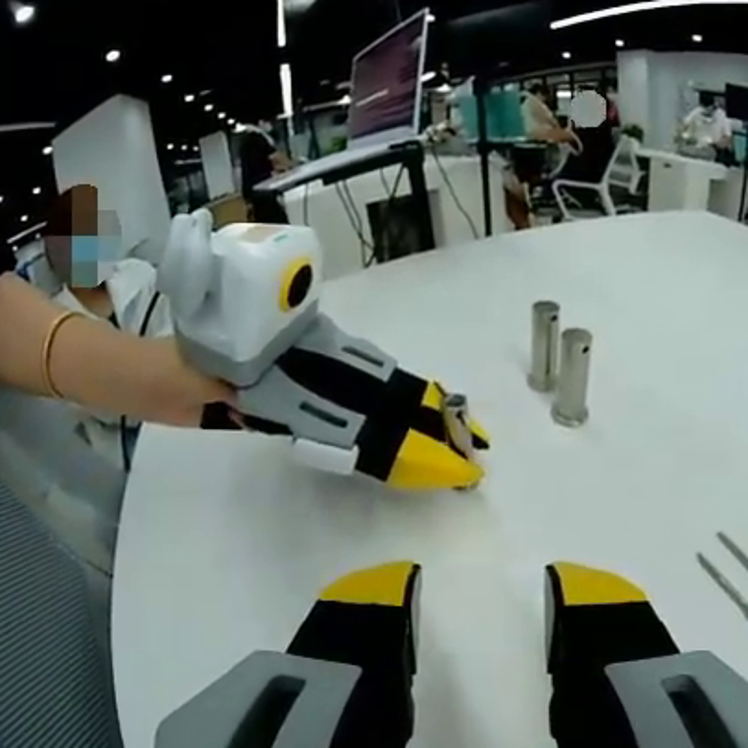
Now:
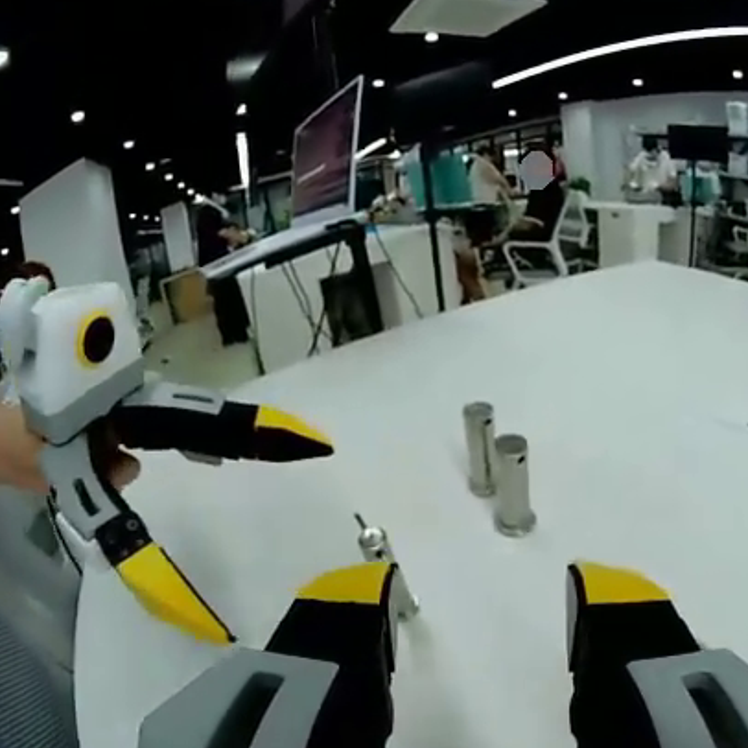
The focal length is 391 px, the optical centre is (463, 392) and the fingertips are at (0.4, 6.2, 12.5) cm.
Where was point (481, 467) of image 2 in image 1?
[542, 363]
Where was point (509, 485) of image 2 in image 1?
[570, 376]
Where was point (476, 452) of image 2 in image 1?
[539, 348]
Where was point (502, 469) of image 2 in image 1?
[564, 362]
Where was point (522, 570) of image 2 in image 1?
[575, 457]
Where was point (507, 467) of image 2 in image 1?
[571, 358]
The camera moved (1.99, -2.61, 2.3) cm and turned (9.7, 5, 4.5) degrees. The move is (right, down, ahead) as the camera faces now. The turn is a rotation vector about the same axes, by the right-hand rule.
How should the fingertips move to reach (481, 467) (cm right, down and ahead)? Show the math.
Same point in image 1: (542, 363)
Lens distortion: small
Corrected for the turn = (542, 363) rotated by (-9.7, -5, -4.5) degrees = (507, 425)
Parallax in y = 425 - 467 = -42 px
Pixels from centre = 425 - 392 = 33 px
Depth = (focal length * move down - pixels from centre * move ahead) / parallax = (391 * (-2.61) - 33 * 2.3) / (-42) = (-1020.51 - 75.9) / (-42) = -1096.41 / (-42) = 26.1 cm
Right of the camera = (x - centre x) * depth / focal length = (481 - 463) * 26.1 / 391 = 1.2 cm
Down from the camera = (y - centre y) * depth / focal length = (467 - 392) * 26.1 / 391 = 5.0 cm
From the fingertips = (right, down, depth) - fingertips = (1.2, 5.0, 26.1) - (0.4, 6.2, 12.5) = (0.8, -1.2, 13.6) cm
Between the fingers? no
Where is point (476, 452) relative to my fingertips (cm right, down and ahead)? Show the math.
Same point in image 1: (539, 348)
Lens distortion: small
Corrected for the turn = (539, 348) rotated by (-9.7, -5, -4.5) degrees = (503, 410)
Parallax in y = 410 - 452 = -42 px
Pixels from centre = 410 - 392 = 18 px
Depth = (focal length * move down - pixels from centre * move ahead) / parallax = (391 * (-2.61) - 18 * 2.3) / (-42) = (-1020.51 - 41.4) / (-42) = -1061.91 / (-42) = 25.3 cm
Right of the camera = (x - centre x) * depth / focal length = (476 - 463) * 25.3 / 391 = 0.8 cm
Down from the camera = (y - centre y) * depth / focal length = (452 - 392) * 25.3 / 391 = 3.9 cm
From the fingertips = (right, down, depth) - fingertips = (0.8, 3.9, 25.3) - (0.4, 6.2, 12.5) = (0.4, -2.3, 12.8) cm
Between the fingers? no
